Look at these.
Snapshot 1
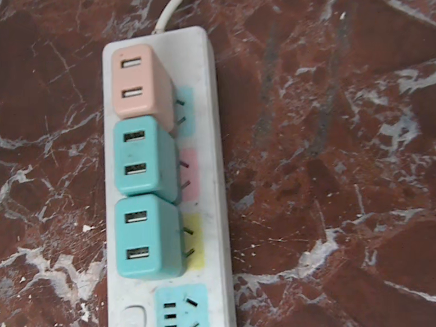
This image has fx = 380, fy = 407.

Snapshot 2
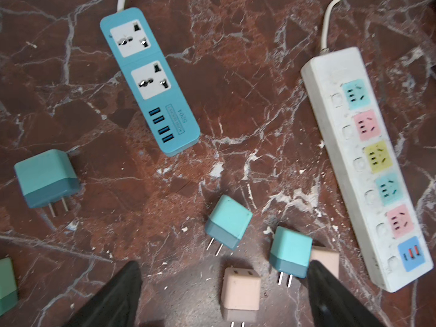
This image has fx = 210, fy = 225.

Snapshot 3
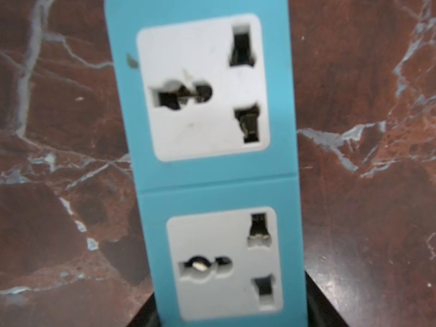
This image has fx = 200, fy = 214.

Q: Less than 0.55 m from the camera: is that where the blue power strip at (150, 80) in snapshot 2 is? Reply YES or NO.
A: YES.
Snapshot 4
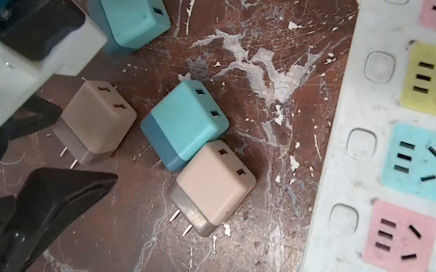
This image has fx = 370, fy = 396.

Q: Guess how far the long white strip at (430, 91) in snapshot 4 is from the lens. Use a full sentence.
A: The distance between the lens and the long white strip at (430, 91) in snapshot 4 is 0.18 m.
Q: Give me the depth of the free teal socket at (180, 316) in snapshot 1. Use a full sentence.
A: Judging by eye, the free teal socket at (180, 316) in snapshot 1 is 0.23 m from the camera.
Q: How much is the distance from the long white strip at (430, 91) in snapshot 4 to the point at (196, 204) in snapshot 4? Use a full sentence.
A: Measured point to point, the long white strip at (430, 91) in snapshot 4 and the point at (196, 204) in snapshot 4 are 0.16 m apart.
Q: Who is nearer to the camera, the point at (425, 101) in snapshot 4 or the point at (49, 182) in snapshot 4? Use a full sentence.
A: Depth-wise, of the point at (425, 101) in snapshot 4 and the point at (49, 182) in snapshot 4, the nearer is the point at (425, 101) in snapshot 4.
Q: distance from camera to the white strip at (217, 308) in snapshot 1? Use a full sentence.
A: The z-distance from the camera to the white strip at (217, 308) in snapshot 1 is 0.23 m.
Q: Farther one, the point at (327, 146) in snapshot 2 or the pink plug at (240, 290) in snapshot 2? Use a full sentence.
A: Of the pair the point at (327, 146) in snapshot 2 and the pink plug at (240, 290) in snapshot 2, the one farther out is the point at (327, 146) in snapshot 2.
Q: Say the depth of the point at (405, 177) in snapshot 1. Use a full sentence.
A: The point at (405, 177) in snapshot 1 is at a depth of 0.25 m.
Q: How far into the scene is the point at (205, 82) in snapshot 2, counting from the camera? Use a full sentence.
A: The point at (205, 82) in snapshot 2 sits 0.27 m from the camera.
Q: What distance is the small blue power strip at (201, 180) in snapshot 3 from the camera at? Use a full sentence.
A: In camera coordinates, the small blue power strip at (201, 180) in snapshot 3 has a depth of 0.06 m.
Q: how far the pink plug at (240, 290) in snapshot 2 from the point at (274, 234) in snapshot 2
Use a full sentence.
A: A string stretched from the pink plug at (240, 290) in snapshot 2 to the point at (274, 234) in snapshot 2 would measure 0.08 m.
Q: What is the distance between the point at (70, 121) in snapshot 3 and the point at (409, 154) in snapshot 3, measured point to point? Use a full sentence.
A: The segment joining the point at (70, 121) in snapshot 3 and the point at (409, 154) in snapshot 3 has a length of 0.15 m.
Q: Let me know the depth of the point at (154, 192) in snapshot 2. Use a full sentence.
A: The point at (154, 192) in snapshot 2 sits 0.26 m from the camera.
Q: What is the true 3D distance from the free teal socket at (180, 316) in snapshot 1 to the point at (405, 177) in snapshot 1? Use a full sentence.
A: A string stretched from the free teal socket at (180, 316) in snapshot 1 to the point at (405, 177) in snapshot 1 would measure 0.17 m.
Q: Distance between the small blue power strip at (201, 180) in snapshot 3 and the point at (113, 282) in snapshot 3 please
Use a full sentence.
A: The vector from the small blue power strip at (201, 180) in snapshot 3 to the point at (113, 282) in snapshot 3 has a length of 0.08 m.
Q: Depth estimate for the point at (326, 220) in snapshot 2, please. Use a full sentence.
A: The point at (326, 220) in snapshot 2 lies at roughly 0.29 m from the camera.
